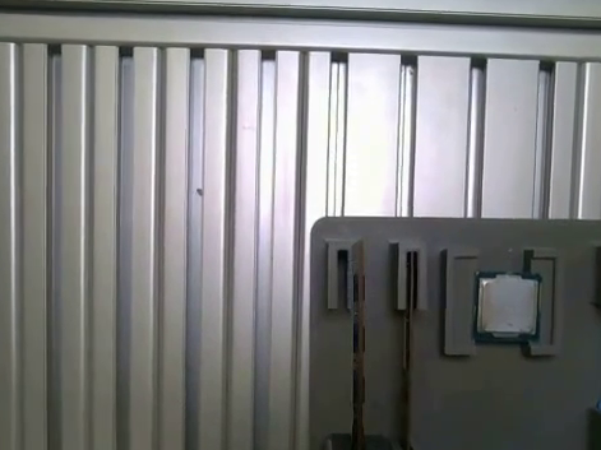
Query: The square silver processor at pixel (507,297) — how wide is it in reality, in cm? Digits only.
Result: 3.2
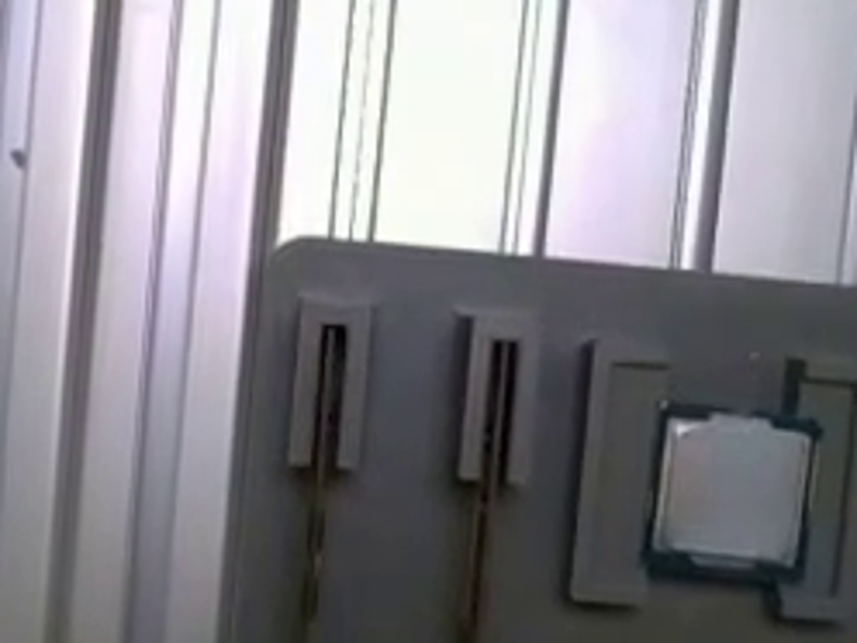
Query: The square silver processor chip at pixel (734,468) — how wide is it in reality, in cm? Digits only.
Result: 3.3
